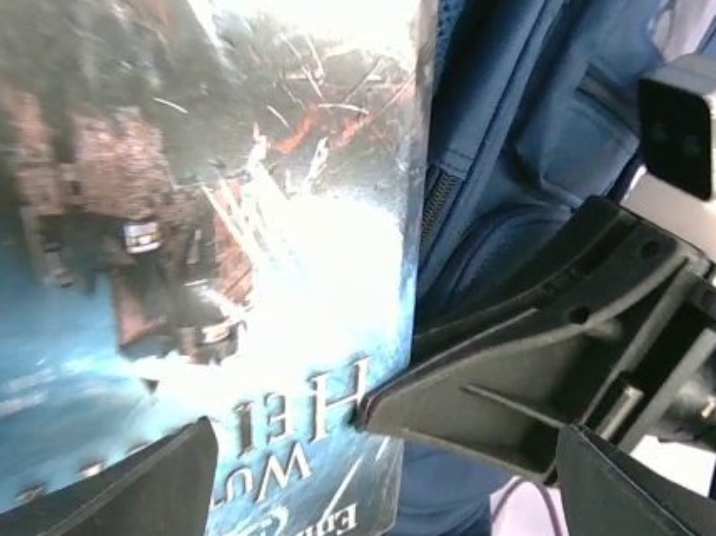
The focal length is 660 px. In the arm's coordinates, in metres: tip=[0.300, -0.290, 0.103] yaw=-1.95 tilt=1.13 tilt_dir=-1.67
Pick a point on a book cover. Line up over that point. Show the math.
Book cover: at (151, 152)
Going straight down, the gripper lands at: (230, 386)
Gap right in the picture ~ -0.002 m
Gap up in the picture ~ 0.059 m
Picture right, in the arm's axes = (cos(yaw), sin(yaw)) = (cos(-1.95), sin(-1.95)) = (-0.370, -0.929)
Picture up, in the arm's axes = (-sin(yaw), cos(yaw)) = (0.929, -0.370)
Move = gap right * picture right + gap up * picture up = -0.002 * (-0.370, -0.929) + 0.059 * (0.929, -0.370) = (0.056, -0.020) m
Goal = tip + move = (0.300, -0.290) + (0.056, -0.020) = (0.356, -0.310) m
Distance to move = sqrt(0.056**2 + (-0.020)**2) = 0.059 m
Lined up to begin with (within 0.02 m)? 0.059 >= 0.02, so no
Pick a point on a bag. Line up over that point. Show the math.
Bag: at (551, 32)
Going straight down, the gripper lands at: (230, 386)
Gap right in the picture ~ 0.130 m
Gap up in the picture ~ 0.066 m
Picture right, in the arm's axes = (cos(yaw), sin(yaw)) = (cos(-1.95), sin(-1.95)) = (-0.370, -0.929)
Picture up, in the arm's axes = (-sin(yaw), cos(yaw)) = (0.929, -0.370)
Move = gap right * picture right + gap up * picture up = 0.130 * (-0.370, -0.929) + 0.066 * (0.929, -0.370) = (0.013, -0.145) m
Goal = tip + move = (0.300, -0.290) + (0.013, -0.145) = (0.313, -0.435) m
Distance to move = sqrt(0.013**2 + (-0.145)**2) = 0.146 m
Lined up to begin with (within 0.02 m)? 0.146 >= 0.02, so no
